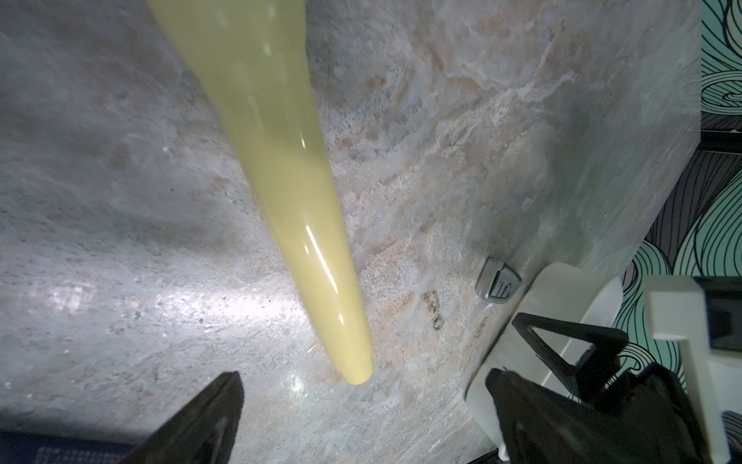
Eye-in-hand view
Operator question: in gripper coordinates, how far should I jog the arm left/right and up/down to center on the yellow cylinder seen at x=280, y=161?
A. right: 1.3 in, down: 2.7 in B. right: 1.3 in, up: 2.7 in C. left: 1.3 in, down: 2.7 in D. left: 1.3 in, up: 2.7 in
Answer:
D.
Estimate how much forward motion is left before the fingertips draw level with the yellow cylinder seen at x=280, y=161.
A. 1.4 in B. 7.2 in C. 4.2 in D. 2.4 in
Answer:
A.
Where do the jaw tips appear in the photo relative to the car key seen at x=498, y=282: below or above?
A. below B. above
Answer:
A.
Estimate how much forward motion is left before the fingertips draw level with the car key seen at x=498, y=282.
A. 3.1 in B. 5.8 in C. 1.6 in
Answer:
B.
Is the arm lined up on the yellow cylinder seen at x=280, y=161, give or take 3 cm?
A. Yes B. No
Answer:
B.
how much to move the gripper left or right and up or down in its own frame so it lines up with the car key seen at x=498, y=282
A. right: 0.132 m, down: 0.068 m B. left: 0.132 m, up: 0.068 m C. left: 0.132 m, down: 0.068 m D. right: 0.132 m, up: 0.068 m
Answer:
A.
